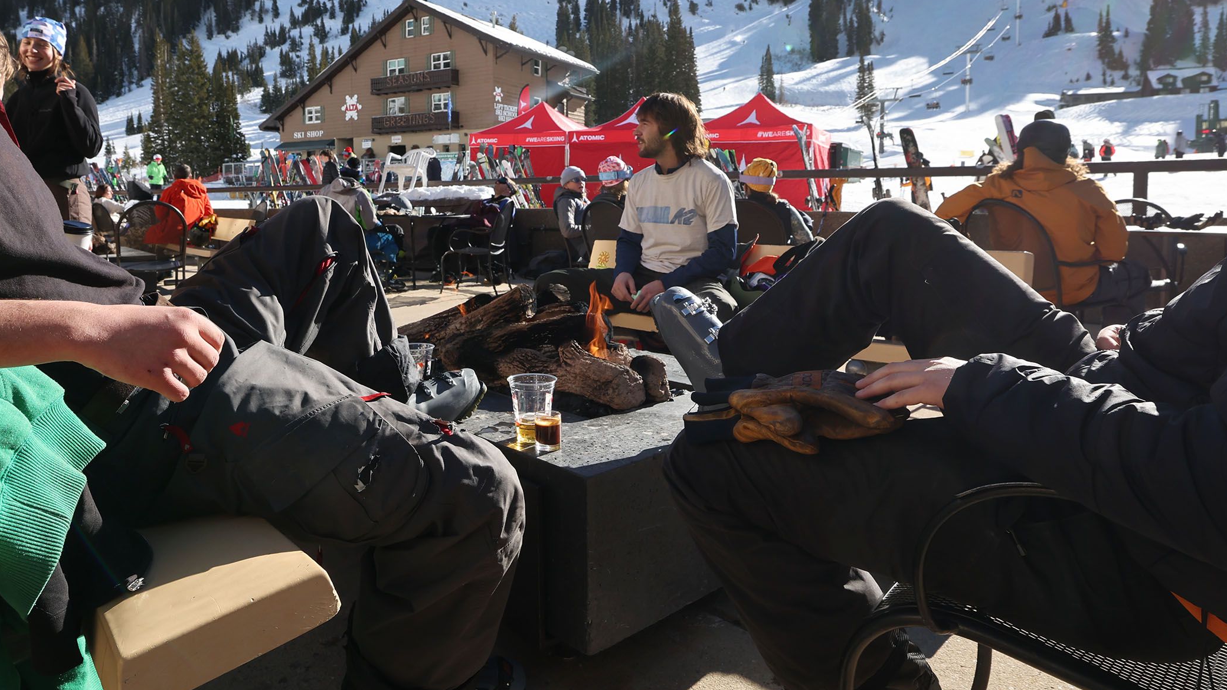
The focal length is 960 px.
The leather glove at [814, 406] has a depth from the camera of 109 cm.
